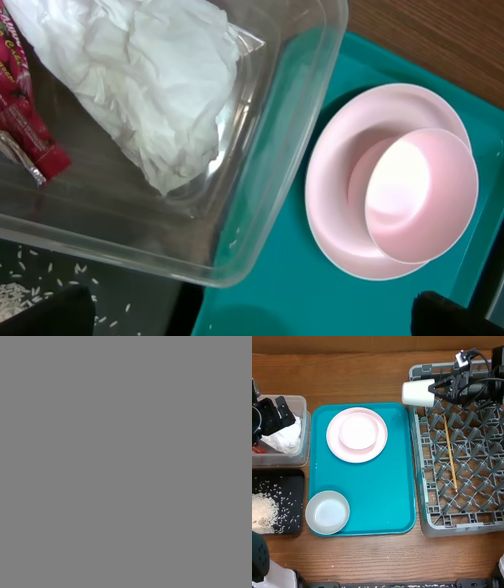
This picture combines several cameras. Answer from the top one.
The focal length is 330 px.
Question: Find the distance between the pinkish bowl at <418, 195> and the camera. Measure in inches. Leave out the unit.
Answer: 13.7

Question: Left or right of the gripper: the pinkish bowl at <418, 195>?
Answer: right

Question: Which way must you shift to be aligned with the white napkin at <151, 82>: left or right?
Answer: left

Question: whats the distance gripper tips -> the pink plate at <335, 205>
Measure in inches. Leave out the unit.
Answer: 9.4

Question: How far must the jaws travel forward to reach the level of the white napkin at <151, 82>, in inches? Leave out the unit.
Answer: 6.2

